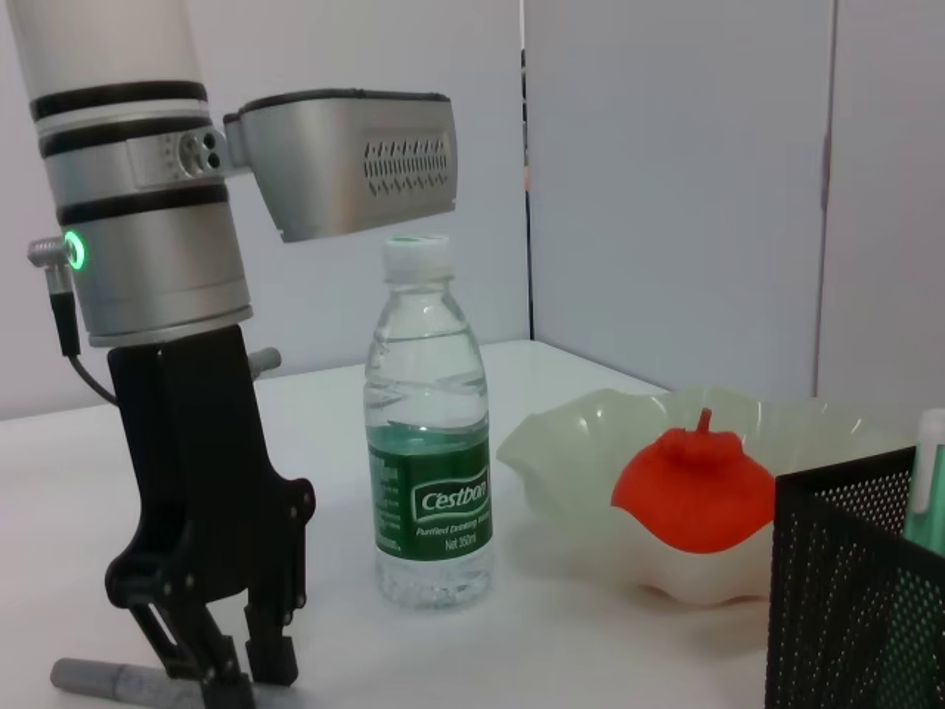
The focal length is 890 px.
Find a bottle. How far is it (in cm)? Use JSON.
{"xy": [428, 460], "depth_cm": 41.0}
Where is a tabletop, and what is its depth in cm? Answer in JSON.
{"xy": [89, 613], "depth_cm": 44.6}
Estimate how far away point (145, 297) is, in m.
0.291
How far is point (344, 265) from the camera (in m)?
0.865
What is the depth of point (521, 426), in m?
0.508
